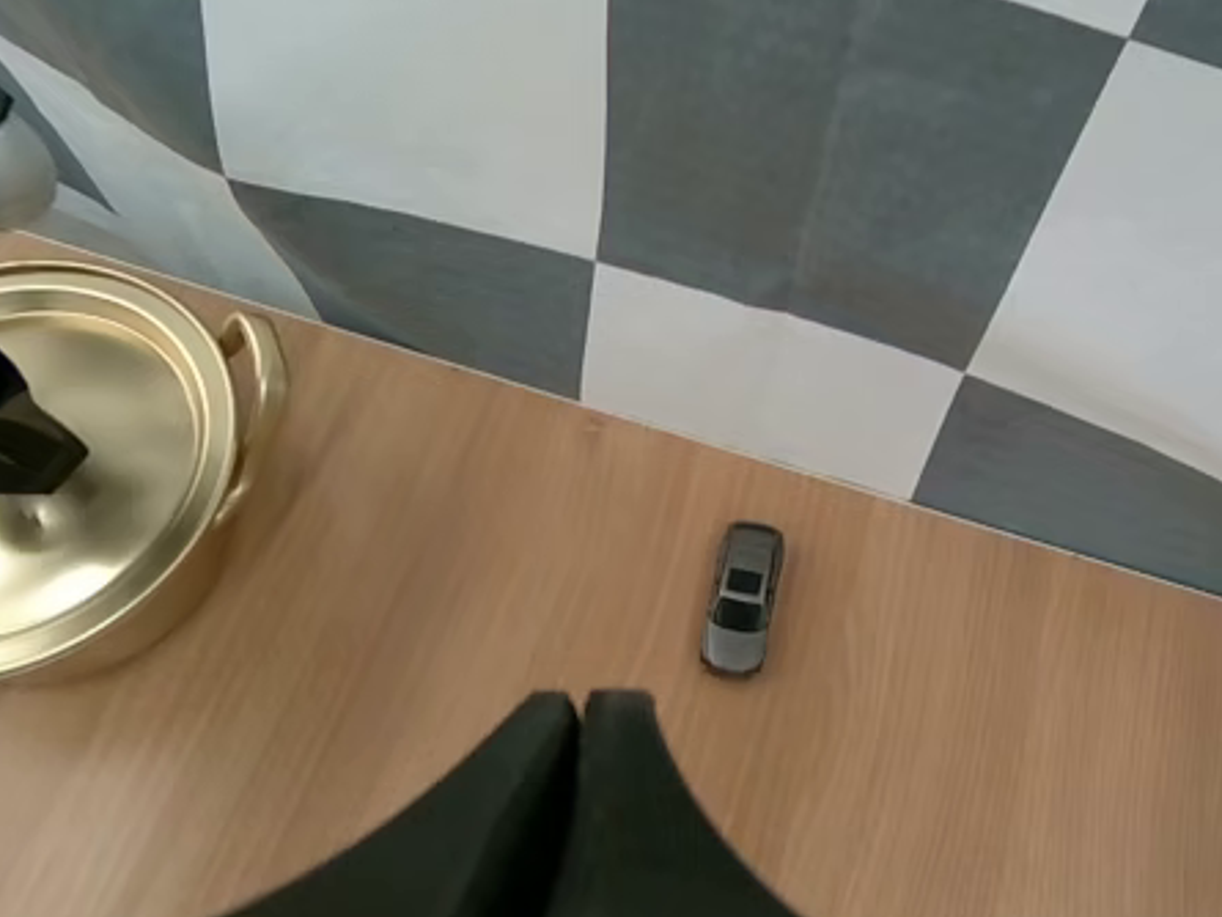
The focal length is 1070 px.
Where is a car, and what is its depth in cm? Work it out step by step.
Position in the image: (745, 580)
Edge pixels: (729, 675), (757, 523)
Size in the image = √((757 - 729)² + (675 - 523)²) = 155 px
Real size ≈ 6.3 cm
Depth = focal length × real size / size in the image = 1070 × 6.3 / 155 = 43.5 cm
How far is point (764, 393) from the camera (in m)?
0.460
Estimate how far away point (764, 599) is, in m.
0.430
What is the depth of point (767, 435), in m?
0.475
